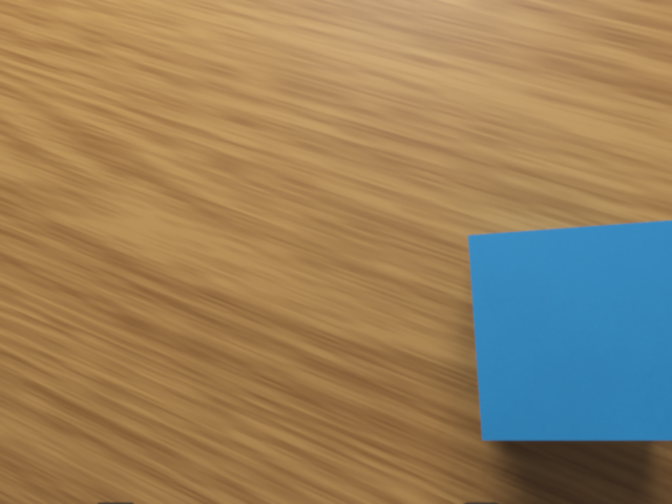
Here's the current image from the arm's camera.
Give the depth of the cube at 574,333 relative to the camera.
146 millimeters
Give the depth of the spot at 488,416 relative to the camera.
149 millimeters
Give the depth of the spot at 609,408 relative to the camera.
143 millimeters
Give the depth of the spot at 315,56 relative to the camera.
220 millimeters
